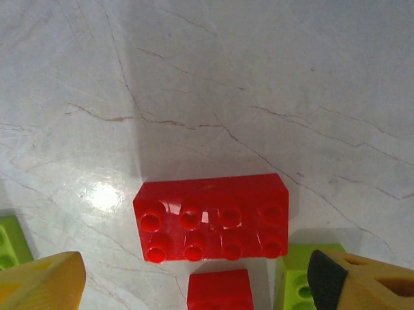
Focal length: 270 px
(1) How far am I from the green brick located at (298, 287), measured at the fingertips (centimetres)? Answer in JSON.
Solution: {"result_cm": 5.5}
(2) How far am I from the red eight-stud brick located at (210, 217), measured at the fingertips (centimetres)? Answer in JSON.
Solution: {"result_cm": 2.4}
